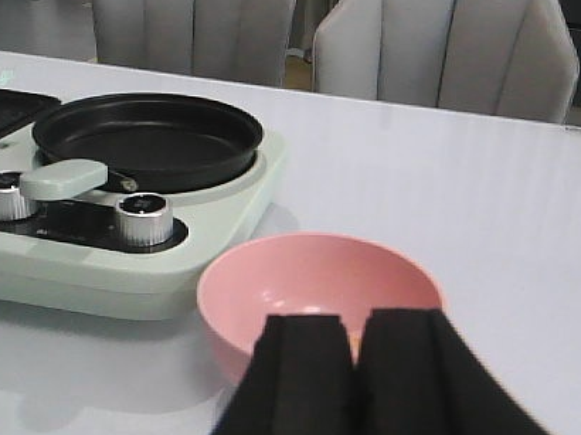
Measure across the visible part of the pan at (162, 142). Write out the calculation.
True size ≈ 15.3 cm
Edges: (37, 143), (258, 143)
Size in the image = 258 − 37 = 221 px
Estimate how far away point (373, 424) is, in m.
0.087
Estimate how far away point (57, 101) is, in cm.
61.7
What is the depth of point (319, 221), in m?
0.578
